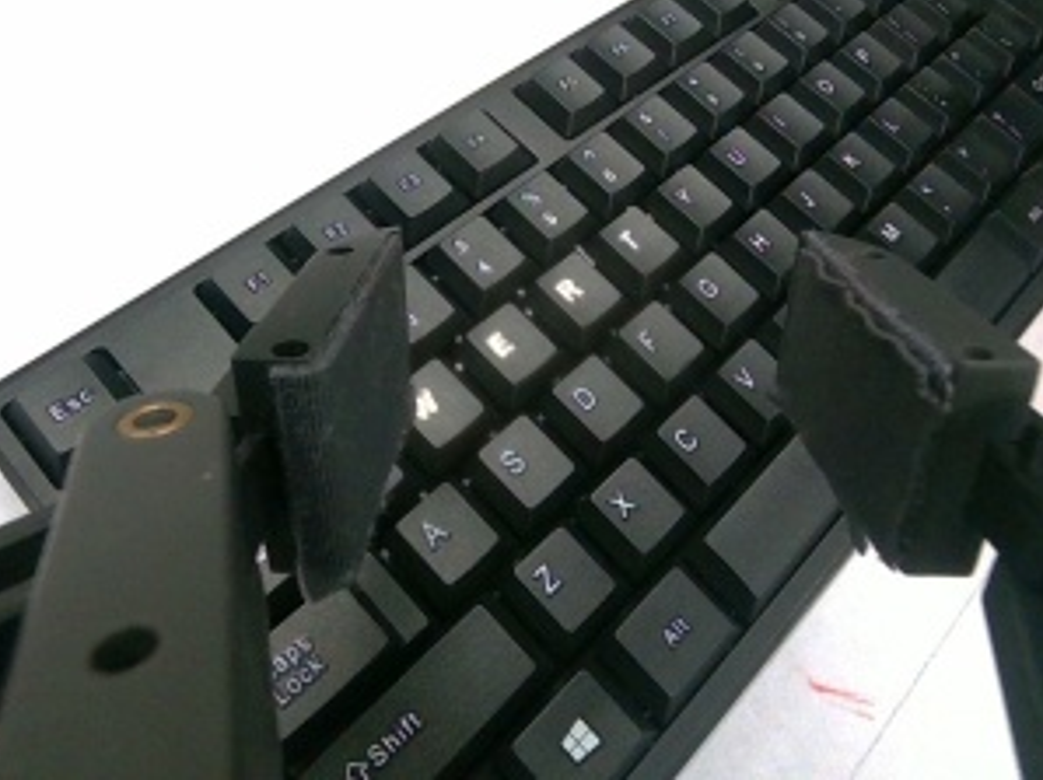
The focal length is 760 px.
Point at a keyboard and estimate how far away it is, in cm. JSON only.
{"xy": [925, 99], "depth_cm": 19.5}
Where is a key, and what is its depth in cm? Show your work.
Pixel: (677, 631)
Endpoints: (631, 687), (709, 601)
Size in pixels = √((709 − 631)² + (687 − 601)²) = 116 px
Physical size ≈ 2.0 cm
Distance = focal length × physical size ÷ size in pixels = 760 × 2.0 ÷ 116 = 13.1 cm
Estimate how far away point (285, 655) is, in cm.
11.6
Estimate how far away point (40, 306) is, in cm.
15.5
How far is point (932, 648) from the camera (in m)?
0.152
